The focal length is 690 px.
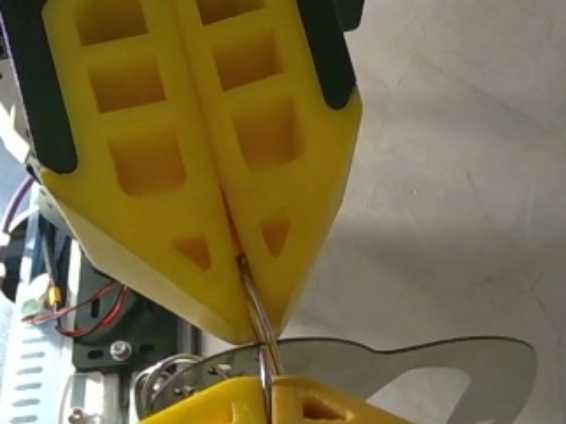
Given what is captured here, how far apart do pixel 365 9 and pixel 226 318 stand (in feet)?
1.975

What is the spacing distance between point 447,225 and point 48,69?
0.443 meters

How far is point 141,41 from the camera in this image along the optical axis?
101 millimetres

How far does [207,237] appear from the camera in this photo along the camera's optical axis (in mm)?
102

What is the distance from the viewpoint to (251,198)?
10.2cm

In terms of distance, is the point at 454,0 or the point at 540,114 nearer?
the point at 540,114

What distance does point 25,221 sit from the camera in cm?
54.4

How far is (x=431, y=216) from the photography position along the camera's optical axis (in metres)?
0.518

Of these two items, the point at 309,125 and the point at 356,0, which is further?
the point at 356,0

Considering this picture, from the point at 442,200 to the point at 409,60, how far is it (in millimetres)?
155

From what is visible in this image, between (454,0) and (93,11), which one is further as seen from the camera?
(454,0)

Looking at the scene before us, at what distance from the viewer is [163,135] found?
10.2 cm

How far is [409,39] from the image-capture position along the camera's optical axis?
62.9 cm

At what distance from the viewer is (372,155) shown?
21.86 inches

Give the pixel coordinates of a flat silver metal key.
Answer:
(459, 377)

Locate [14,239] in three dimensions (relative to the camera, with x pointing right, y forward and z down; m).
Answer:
(-0.209, 0.532, 0.021)

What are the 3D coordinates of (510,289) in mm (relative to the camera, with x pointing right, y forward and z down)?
(155, 480, 52)

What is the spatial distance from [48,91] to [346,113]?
0.147 ft
